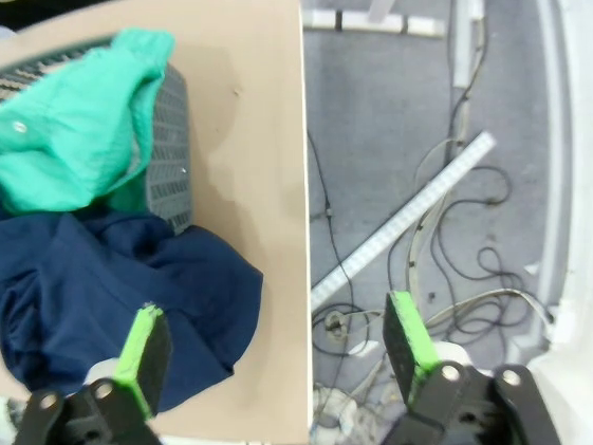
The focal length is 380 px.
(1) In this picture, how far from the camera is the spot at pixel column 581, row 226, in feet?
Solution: 3.7
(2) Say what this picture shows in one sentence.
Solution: A gripper with bright green pads is over the edge of a table holding green and navy fabric and a grey basket, with cables strewn on the floor beside it.
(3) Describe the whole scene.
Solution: A beige tabletop on the left holds a grey plastic basket with green fabric draped over it and a heap of navy fabric in front. To the right, past the table's edge, tangled cables and a long pale strip are visible over a grey floor. Two dark gripper fingers with bright green pads reach in from the bottom.
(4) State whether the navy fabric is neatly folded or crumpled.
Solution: The navy fabric is crumpled.
